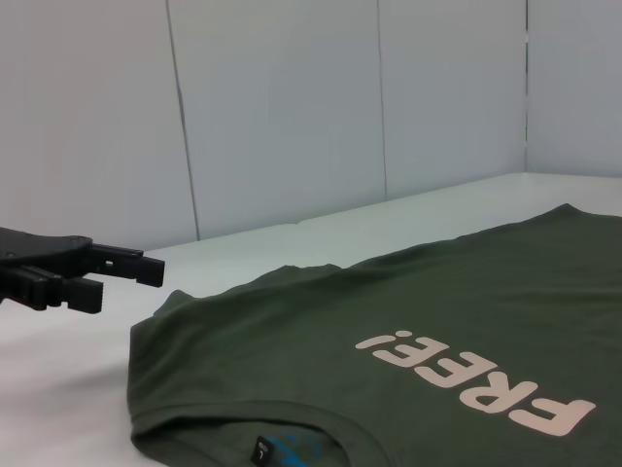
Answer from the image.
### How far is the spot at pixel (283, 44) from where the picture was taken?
~960 mm

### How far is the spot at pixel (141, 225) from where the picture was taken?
~872 mm

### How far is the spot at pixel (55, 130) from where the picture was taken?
~796 mm

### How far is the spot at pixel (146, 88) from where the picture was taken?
~852 mm

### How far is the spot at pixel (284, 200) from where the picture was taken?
~998 mm

